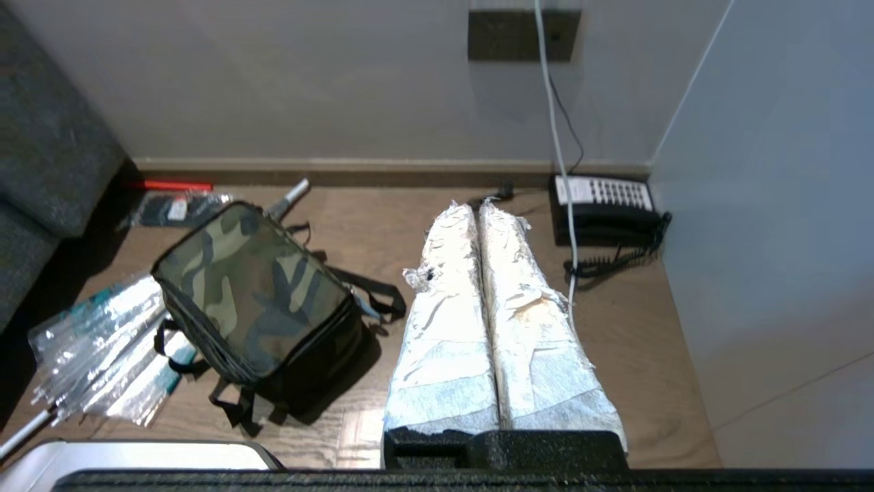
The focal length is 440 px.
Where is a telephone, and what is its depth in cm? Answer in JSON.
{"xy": [617, 219], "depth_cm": 88.5}
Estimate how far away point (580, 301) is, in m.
0.863
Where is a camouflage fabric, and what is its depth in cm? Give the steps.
Position in the image: (265, 291)
Endpoints: (211, 324), (291, 238)
Apparent size = √((291 − 211)² + (324 − 238)²) = 117 px
Actual size ≈ 18.2 cm
Distance from the camera = focal length × actual size / apparent size = 440 × 18.2 / 117 = 68.4 cm
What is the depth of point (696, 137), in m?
0.779
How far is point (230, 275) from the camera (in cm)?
70.5
